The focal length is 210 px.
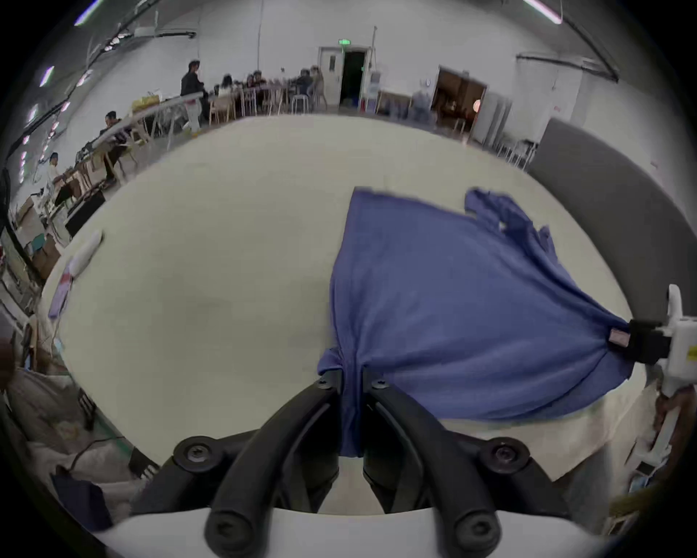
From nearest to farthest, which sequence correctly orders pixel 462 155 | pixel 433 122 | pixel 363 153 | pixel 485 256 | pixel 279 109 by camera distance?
pixel 485 256 < pixel 363 153 < pixel 462 155 < pixel 279 109 < pixel 433 122

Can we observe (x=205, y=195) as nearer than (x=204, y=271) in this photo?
No

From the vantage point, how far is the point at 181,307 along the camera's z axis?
0.159 m

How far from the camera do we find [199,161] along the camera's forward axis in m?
0.357

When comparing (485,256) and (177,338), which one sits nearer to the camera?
(177,338)

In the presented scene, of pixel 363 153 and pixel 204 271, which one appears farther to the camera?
pixel 363 153

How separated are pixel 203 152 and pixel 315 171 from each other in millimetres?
367

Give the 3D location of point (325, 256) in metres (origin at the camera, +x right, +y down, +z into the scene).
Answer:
(-0.024, -0.024, 0.212)

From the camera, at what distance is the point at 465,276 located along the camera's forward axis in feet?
0.701

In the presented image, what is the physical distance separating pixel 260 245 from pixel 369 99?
6.702 metres

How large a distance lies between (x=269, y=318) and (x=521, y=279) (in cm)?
31.6

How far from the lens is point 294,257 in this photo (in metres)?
0.210

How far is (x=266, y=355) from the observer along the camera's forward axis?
15.1 cm

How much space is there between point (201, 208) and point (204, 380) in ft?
0.806

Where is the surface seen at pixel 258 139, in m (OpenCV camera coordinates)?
(-0.245, -0.380, 0.442)

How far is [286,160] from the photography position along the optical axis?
1.162 ft

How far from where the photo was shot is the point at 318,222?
0.807 ft

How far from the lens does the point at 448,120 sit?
15.405ft

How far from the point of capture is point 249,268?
0.195 m

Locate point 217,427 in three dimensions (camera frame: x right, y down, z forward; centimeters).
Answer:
(-9.9, 11.2, 11.0)

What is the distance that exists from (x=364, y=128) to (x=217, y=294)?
0.701m

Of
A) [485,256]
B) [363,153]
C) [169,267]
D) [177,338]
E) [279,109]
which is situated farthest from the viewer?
[279,109]

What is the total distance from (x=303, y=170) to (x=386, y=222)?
19.6 centimetres
